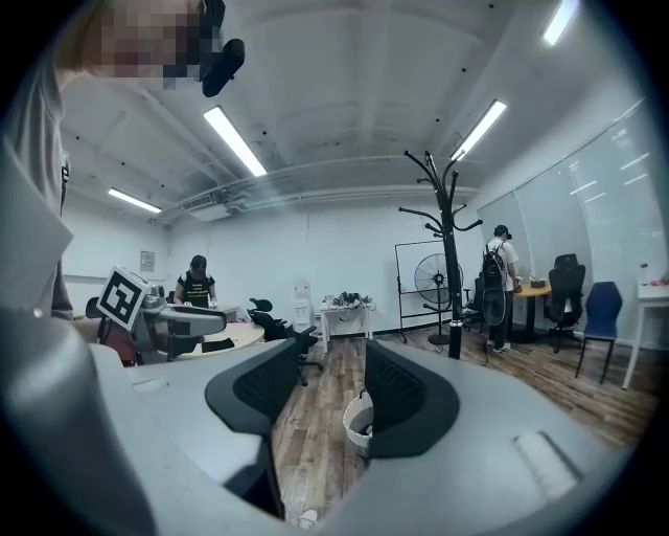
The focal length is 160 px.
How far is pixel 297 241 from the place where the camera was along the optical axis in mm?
3221

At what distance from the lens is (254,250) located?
3252 millimetres

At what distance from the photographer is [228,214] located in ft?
10.135

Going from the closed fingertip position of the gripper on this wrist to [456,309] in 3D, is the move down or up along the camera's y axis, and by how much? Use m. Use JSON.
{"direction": "down", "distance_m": 0.128}

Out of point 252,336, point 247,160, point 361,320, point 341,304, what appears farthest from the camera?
point 361,320

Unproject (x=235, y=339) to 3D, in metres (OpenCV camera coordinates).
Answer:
(-0.864, 0.680, 1.211)

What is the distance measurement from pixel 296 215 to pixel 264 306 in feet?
7.446

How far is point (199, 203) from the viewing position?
100.21 inches

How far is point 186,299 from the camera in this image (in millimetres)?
1449

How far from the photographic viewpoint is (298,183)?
317.7cm

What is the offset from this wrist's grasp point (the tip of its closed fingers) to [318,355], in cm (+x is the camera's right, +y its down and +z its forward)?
(-21.7, 141.6, 221.9)

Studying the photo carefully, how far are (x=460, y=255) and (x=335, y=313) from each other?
2.928 meters

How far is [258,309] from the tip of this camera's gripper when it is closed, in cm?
176.9

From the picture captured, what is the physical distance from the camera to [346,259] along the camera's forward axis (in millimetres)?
3117

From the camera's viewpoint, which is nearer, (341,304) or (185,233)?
(341,304)

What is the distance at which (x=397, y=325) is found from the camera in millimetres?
2933

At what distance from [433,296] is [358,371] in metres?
1.655

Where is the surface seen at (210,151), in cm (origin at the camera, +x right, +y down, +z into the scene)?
(-208.8, -193.2, 196.8)

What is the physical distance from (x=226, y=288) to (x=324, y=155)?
3.621 metres

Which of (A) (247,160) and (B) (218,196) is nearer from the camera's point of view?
(A) (247,160)

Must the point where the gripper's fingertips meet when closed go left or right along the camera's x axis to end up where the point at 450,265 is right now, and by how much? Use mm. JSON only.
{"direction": "right", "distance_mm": 474}

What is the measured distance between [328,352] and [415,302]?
76.20 inches

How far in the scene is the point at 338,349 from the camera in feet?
8.228

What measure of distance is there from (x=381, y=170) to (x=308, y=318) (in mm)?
3373

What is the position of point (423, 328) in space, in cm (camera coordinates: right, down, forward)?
(189.6, 133.4, 287.9)

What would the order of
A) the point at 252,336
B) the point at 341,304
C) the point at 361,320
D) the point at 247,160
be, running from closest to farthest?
the point at 252,336 → the point at 247,160 → the point at 341,304 → the point at 361,320

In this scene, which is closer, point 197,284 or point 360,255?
point 197,284
